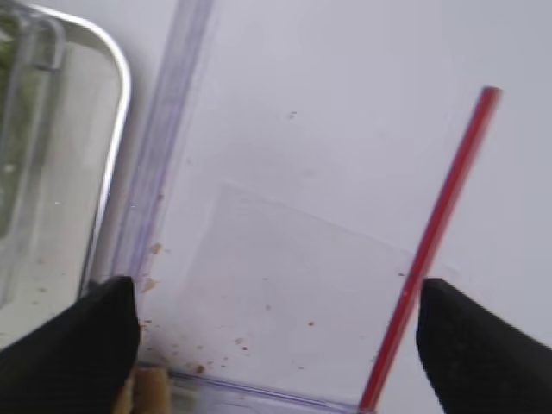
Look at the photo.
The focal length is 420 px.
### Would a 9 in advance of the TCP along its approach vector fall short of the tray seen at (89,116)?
no

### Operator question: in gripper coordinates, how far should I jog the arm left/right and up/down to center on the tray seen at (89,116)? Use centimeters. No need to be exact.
left by 10 cm and up by 3 cm

